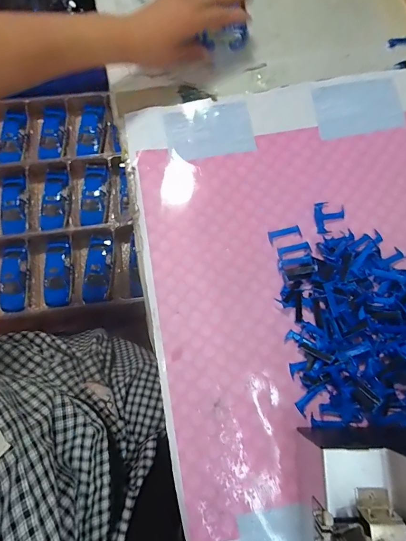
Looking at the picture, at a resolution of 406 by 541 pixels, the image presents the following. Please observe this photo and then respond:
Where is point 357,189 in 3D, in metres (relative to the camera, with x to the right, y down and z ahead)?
(0.187, -0.099, 0.420)

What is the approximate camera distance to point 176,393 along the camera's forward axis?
367mm

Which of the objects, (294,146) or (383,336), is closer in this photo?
(383,336)

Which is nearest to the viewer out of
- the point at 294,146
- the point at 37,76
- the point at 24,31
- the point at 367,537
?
the point at 367,537

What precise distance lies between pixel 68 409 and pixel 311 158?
15.90 inches

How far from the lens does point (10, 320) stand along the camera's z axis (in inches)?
24.13

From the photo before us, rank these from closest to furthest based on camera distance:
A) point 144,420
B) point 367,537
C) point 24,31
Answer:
point 367,537, point 24,31, point 144,420

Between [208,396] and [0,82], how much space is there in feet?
1.23

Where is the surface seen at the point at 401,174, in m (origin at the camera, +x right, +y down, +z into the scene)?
(0.243, -0.117, 0.425)

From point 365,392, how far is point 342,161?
0.885 feet

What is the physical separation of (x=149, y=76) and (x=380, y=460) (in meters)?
0.49

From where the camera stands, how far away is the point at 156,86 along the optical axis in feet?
1.50

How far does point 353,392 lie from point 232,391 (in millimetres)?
126

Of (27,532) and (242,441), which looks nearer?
(27,532)

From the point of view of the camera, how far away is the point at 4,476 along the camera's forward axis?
0.24m

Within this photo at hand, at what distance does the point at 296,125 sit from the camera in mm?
440

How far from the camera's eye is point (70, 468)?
1.224 feet

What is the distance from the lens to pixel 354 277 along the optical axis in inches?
14.94

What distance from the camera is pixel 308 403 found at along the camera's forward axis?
357 mm

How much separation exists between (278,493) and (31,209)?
0.65m

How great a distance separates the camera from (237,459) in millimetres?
348

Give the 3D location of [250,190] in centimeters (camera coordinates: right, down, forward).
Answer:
(5.7, -9.6, 41.5)

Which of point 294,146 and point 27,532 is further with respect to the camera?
point 294,146
